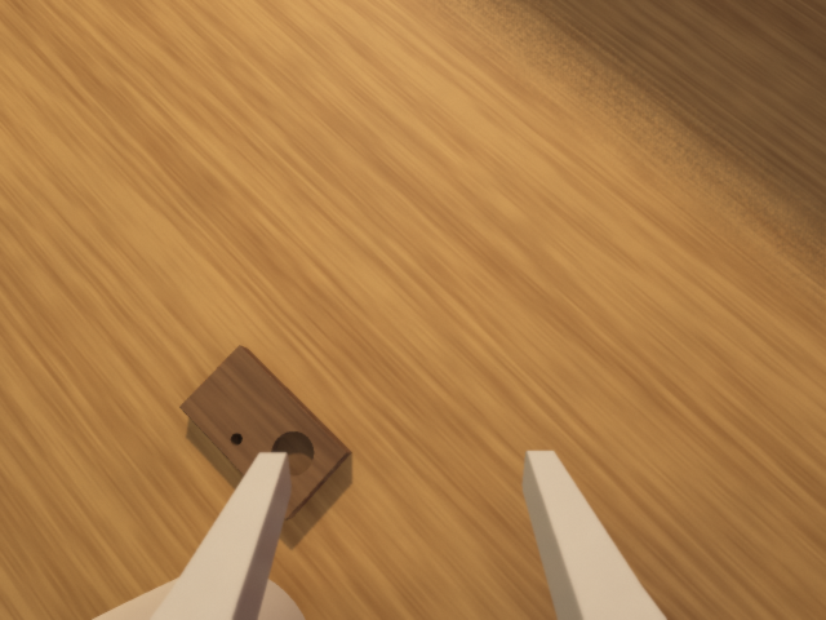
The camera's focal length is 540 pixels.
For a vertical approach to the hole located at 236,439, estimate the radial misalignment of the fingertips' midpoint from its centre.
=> ~8.0 cm.
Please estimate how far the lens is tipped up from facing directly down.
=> ~14 degrees.
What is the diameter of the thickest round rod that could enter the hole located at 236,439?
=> ~0.5 cm.
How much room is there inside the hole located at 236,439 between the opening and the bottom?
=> ~0.9 cm.
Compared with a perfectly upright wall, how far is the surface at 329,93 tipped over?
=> ~90 degrees.
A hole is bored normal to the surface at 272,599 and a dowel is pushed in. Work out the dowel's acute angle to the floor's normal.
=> ~89 degrees.
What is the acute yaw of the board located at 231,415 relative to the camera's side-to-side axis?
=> ~43 degrees.
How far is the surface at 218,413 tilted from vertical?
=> ~90 degrees.
